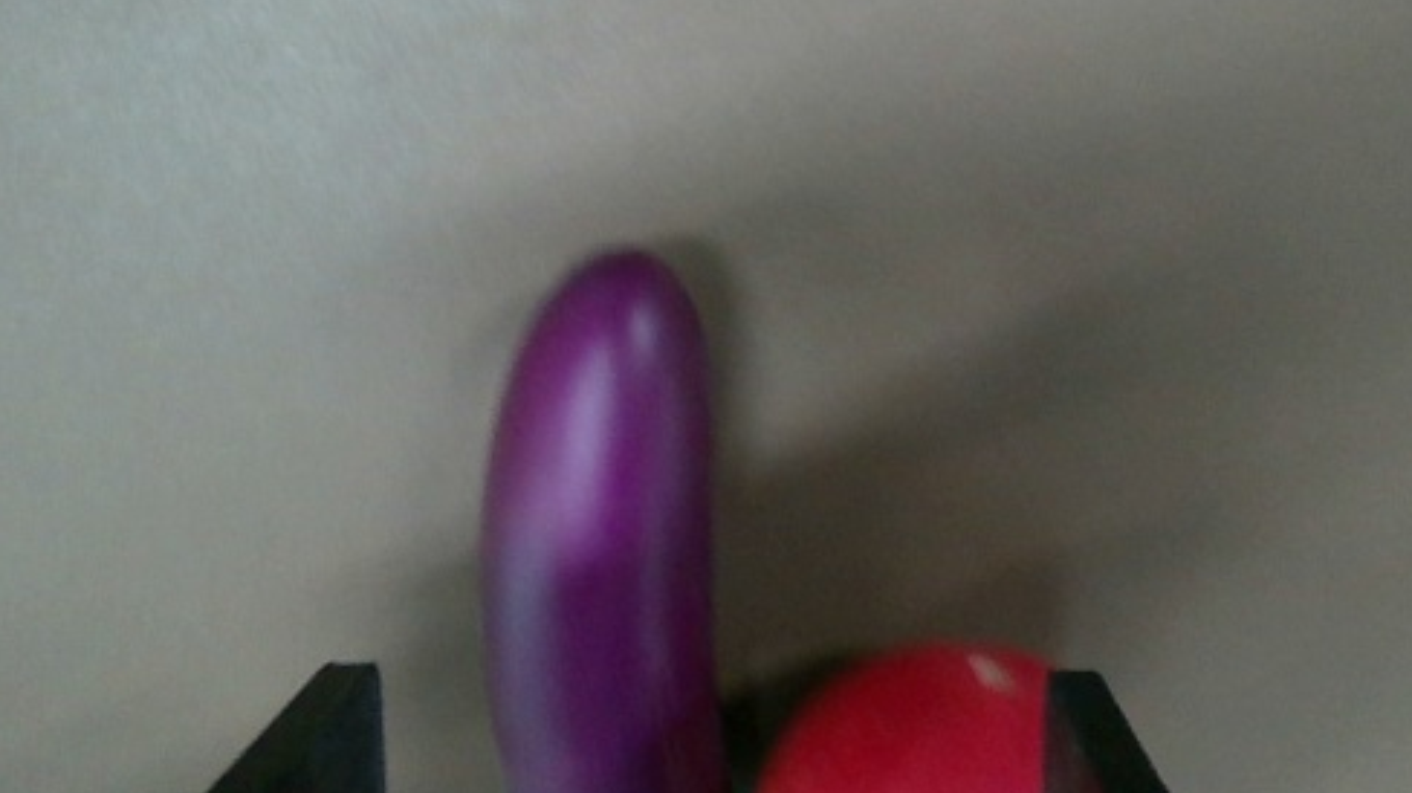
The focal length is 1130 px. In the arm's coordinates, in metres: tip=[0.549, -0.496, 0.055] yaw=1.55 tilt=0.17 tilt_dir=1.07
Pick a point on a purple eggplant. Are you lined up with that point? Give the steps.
Purple eggplant: at (594, 507)
Spot straight below the gripper: (700, 596)
Error right in the image ≈ -0.017 m
Error up in the image ≈ 0.021 m
Image right, in the arm's axes = (cos(yaw), sin(yaw)) = (cos(1.55), sin(1.55)) = (0.021, 1.000)
Image up, in the arm's axes = (-sin(yaw), cos(yaw)) = (-1.000, 0.021)
Move = error right × image right + error up × image up = -0.017 × (0.021, 1.000) + 0.021 × (-1.000, 0.021) = (-0.021, -0.017) m
Goal = tip + move = (0.549, -0.496) + (-0.021, -0.017) = (0.528, -0.513) m
Length of the move = √((-0.021)² + (-0.017)²) = 0.027 m
Lined up (within 0.02 m)? 0.027 ≥ 0.02, so no
